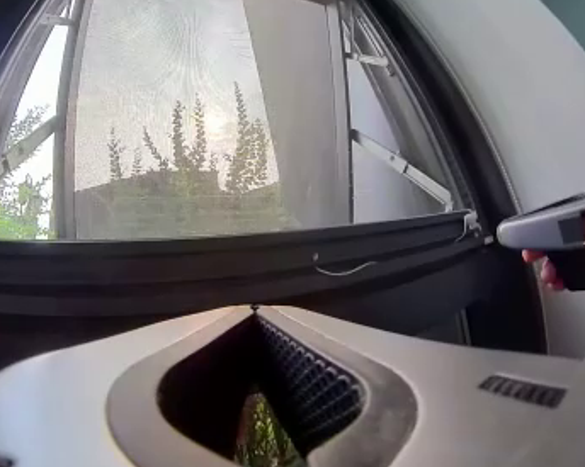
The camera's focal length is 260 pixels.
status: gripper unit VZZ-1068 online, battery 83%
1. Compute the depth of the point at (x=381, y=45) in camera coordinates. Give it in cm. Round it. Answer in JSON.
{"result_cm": 47}
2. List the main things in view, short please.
window, mesh screen, plants, dark frame, gripper, wall, grey handheld object, fingers
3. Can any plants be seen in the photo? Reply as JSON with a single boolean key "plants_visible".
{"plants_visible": true}
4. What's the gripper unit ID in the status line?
VZZ-1068
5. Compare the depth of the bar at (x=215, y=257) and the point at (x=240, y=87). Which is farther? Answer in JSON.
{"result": "point at (x=240, y=87)"}
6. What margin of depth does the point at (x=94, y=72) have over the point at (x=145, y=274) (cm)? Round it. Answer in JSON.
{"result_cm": 19}
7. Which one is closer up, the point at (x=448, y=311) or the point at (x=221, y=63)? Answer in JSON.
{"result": "point at (x=448, y=311)"}
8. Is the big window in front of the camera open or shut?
open
